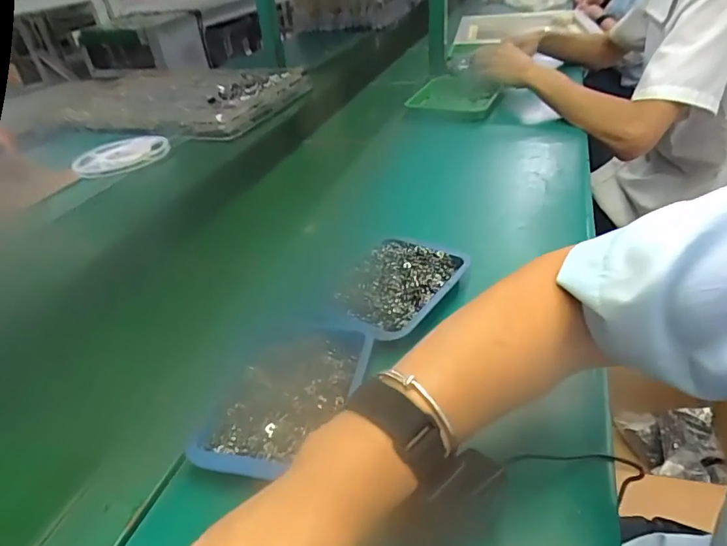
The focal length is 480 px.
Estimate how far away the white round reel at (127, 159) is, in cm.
91.5
